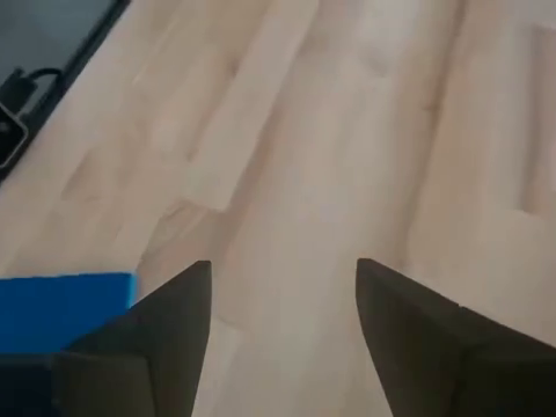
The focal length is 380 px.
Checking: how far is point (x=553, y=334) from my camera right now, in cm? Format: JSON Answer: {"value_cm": 26.2}
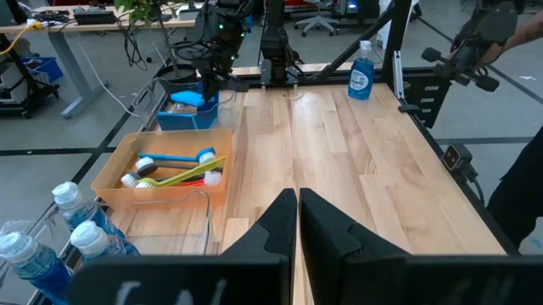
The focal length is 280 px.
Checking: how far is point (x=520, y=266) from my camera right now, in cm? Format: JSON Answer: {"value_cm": 3.4}
